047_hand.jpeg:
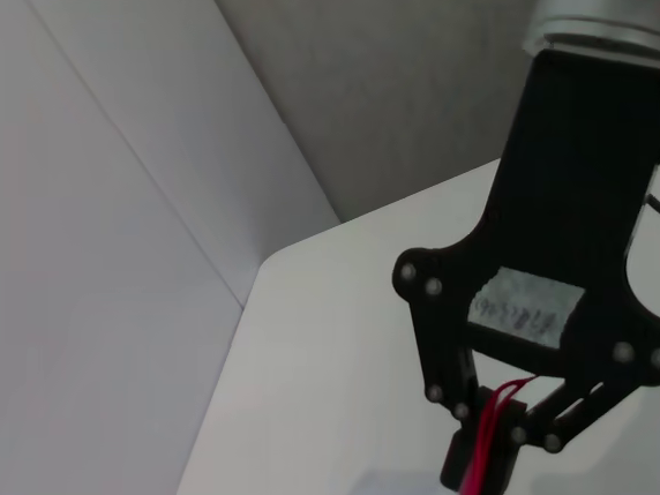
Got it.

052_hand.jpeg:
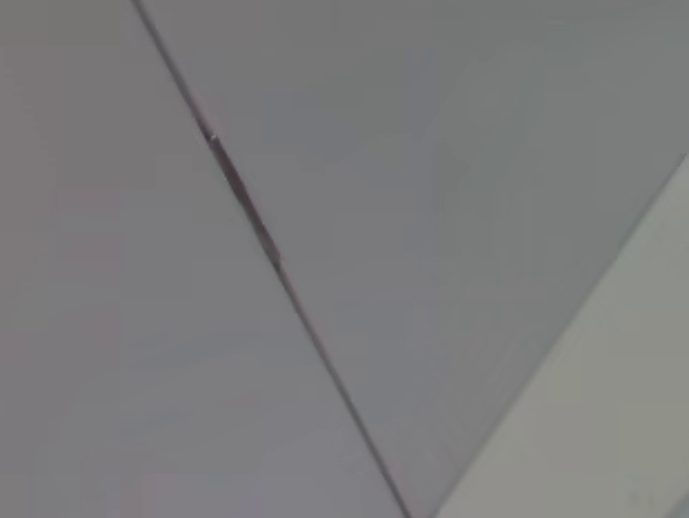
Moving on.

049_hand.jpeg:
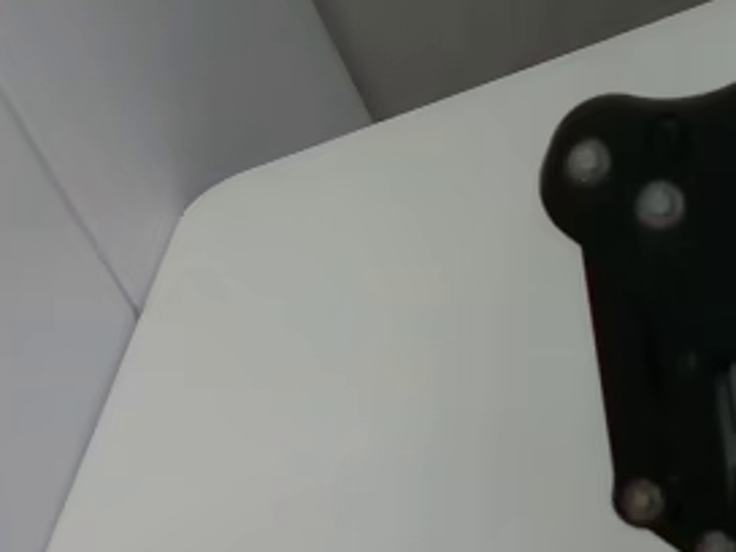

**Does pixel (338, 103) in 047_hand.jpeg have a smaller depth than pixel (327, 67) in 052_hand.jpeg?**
No

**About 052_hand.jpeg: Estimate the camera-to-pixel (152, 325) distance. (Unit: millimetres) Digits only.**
349

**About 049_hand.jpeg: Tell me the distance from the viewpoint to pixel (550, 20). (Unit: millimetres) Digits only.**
503

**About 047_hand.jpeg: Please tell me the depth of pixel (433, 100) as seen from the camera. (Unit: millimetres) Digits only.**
474

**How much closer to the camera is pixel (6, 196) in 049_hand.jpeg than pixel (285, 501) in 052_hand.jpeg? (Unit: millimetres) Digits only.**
53

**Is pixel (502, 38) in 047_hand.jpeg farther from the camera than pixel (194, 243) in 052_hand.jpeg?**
Yes

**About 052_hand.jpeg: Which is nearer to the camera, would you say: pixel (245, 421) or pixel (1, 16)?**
pixel (1, 16)

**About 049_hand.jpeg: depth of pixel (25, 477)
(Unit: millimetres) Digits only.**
315

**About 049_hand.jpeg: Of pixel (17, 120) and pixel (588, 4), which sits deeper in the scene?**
pixel (588, 4)

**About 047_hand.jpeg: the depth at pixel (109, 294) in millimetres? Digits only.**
288

